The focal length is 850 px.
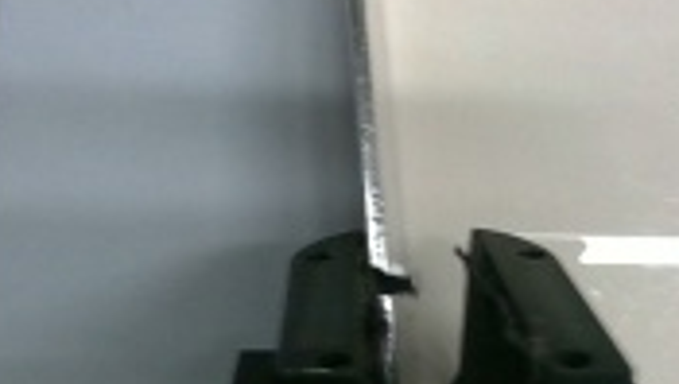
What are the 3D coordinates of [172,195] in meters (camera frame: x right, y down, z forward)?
(-0.023, 0.001, 0.117)

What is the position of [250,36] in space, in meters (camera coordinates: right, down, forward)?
(-0.014, -0.023, 0.130)

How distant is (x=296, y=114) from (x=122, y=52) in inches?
1.06

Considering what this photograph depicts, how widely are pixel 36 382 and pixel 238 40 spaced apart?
5.8cm

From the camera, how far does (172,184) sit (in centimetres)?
11.8

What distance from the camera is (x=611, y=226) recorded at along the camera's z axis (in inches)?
4.95

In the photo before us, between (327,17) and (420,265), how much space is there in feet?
0.142

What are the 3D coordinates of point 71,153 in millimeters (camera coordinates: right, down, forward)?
(-37, -5, 117)

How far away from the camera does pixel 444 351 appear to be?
10.9 centimetres

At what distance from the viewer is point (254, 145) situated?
0.122 meters

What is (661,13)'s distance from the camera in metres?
0.145

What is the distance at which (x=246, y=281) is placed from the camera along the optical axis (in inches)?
4.46

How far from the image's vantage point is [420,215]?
0.396 feet

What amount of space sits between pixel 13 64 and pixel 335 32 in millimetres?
47

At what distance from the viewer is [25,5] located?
0.414ft

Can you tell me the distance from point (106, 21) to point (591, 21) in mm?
77

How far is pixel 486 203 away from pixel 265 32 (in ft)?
0.139

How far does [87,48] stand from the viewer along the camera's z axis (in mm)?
125
